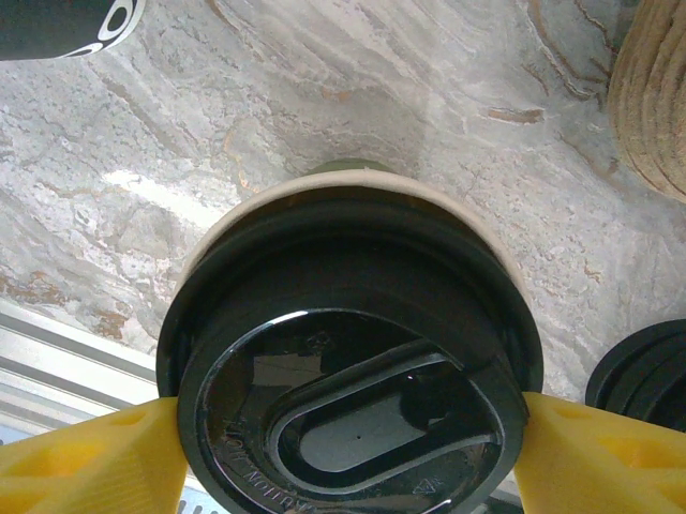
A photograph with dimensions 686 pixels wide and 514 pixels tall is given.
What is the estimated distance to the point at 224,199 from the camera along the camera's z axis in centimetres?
20.1

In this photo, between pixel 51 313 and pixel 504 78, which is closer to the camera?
pixel 504 78

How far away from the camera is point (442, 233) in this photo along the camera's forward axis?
3.23 inches

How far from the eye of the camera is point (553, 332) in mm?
225

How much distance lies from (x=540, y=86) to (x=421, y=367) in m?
0.156

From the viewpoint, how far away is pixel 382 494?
9.4cm

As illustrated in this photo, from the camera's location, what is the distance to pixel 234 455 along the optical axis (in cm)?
9.0

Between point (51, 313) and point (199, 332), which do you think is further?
point (51, 313)

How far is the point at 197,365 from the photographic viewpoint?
3.12 inches

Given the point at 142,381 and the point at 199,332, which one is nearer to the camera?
the point at 199,332

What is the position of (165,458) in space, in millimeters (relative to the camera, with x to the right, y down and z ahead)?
(-35, 40, 81)

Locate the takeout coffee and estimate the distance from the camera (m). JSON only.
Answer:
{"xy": [343, 407], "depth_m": 0.083}

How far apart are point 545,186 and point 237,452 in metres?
0.175

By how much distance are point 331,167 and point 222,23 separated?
7.5 cm

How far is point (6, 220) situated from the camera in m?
0.208

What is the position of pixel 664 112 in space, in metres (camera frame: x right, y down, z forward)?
(0.091, -0.041, 0.118)

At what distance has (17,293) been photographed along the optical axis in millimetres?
224

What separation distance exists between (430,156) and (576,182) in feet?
0.230
